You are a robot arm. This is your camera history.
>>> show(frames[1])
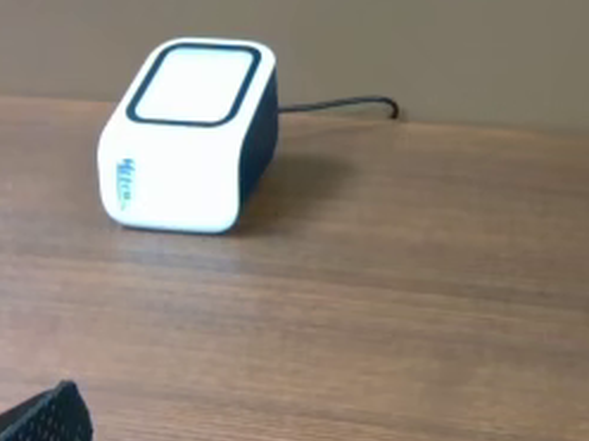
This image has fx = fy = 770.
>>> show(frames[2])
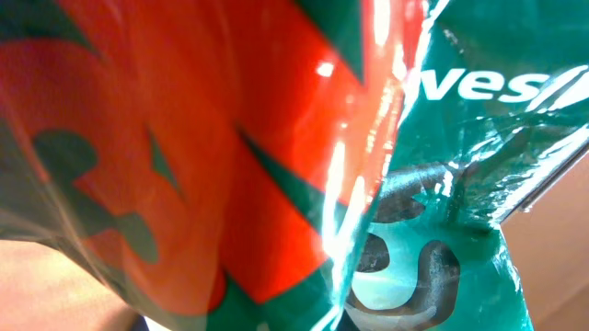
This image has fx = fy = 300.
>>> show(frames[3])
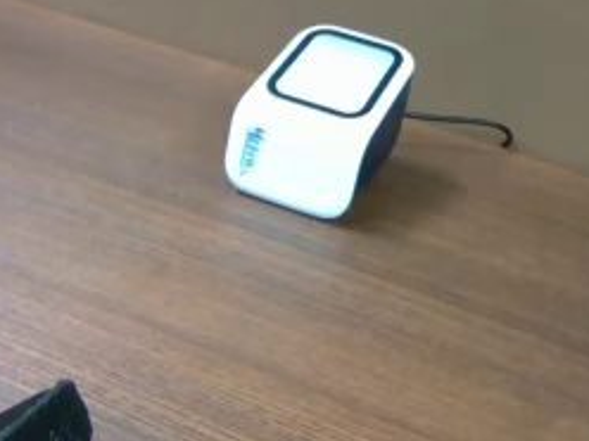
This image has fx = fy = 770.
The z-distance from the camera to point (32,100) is 0.602 meters.
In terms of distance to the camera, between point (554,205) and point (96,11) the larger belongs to point (96,11).
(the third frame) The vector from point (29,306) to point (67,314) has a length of 0.019 meters.
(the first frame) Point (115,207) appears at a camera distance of 0.510 meters.
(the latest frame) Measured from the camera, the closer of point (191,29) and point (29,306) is point (29,306).
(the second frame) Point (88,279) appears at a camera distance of 0.292 meters.
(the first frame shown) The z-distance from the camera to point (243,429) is 0.357 meters.
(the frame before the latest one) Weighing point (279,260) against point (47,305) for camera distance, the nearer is point (279,260).
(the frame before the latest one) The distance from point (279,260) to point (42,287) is 0.314 meters.
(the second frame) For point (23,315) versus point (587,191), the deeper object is point (587,191).
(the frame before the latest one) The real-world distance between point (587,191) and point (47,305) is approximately 0.992 meters.
